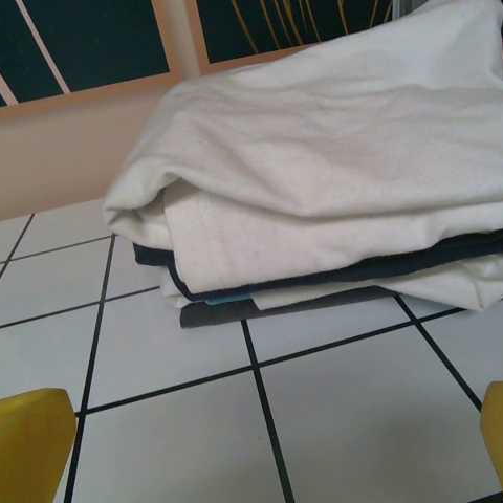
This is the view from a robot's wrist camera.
The approach depth from the fingertips to the cream t-shirt seen at (x=350, y=157) is about 117 mm.
Lining up the fingers on the cream t-shirt seen at (x=350, y=157) means moving them 35 mm to the right and 29 mm up.
Only counting the approach direction, the dark navy t-shirt seen at (x=423, y=259) is forward of the fingertip plane by 102 mm.
The sideways correction needed to align the end effector with the dark navy t-shirt seen at (x=423, y=259) is 70 mm to the right.
